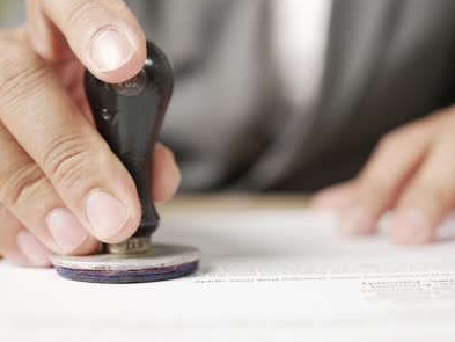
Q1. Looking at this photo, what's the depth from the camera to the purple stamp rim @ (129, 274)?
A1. Looks like 11.0 inches.

